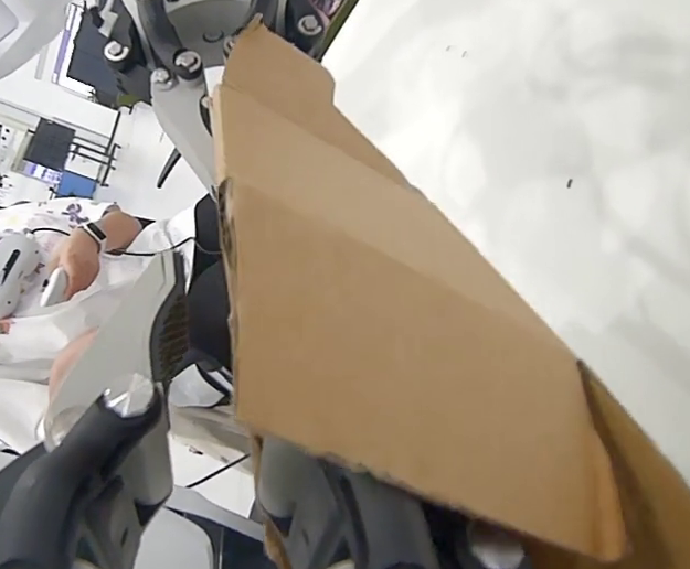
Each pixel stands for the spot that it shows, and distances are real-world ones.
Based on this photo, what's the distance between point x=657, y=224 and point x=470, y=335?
18 centimetres
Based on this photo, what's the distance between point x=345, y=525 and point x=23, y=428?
93 centimetres
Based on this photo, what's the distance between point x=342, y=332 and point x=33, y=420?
91 centimetres
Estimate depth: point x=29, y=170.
437 centimetres
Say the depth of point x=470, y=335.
10 centimetres
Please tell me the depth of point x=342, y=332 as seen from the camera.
8 centimetres
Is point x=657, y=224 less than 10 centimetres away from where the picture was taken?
nope
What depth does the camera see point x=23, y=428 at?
80 centimetres
